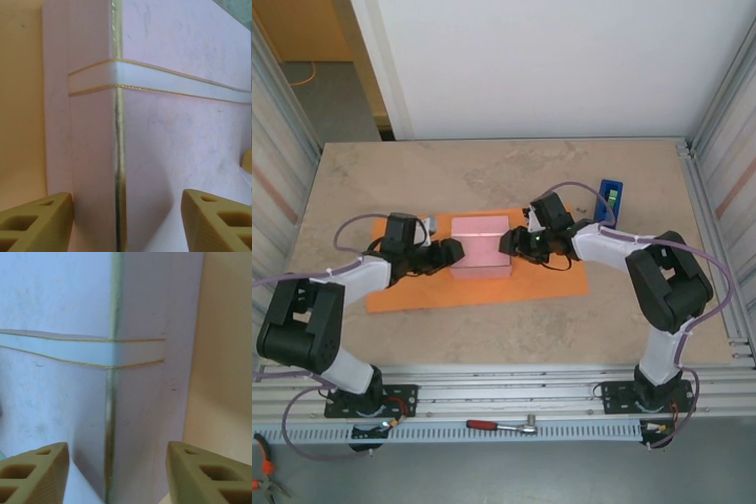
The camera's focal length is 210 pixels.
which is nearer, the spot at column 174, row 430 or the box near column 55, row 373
box near column 55, row 373
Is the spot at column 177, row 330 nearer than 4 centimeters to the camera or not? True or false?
False.
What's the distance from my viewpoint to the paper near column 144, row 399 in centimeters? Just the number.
8.6
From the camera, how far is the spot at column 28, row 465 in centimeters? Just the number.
7.1
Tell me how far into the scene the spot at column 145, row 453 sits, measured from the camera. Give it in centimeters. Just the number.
9.3
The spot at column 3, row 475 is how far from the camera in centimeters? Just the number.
6.7
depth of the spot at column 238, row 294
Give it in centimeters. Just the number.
10.5
